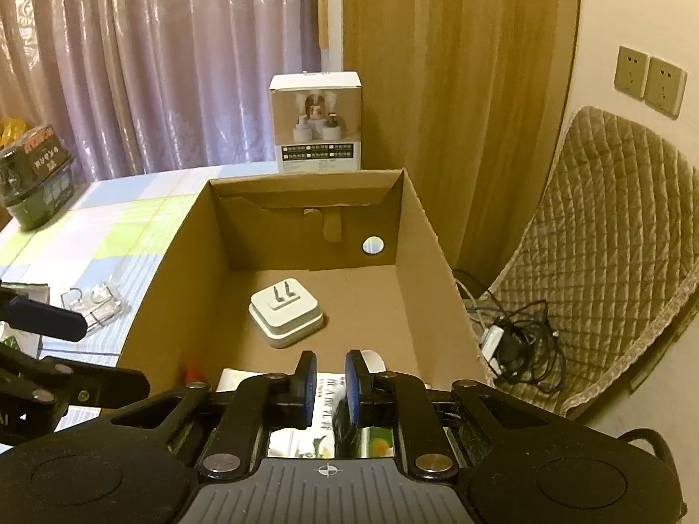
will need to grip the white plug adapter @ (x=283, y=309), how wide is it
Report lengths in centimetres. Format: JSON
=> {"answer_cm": 6.4}
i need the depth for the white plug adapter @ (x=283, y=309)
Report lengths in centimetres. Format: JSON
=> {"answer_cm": 36.0}
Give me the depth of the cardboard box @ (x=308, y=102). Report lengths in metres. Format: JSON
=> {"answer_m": 0.481}
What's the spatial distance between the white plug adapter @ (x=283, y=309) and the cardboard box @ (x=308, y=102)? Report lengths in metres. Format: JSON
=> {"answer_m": 0.307}
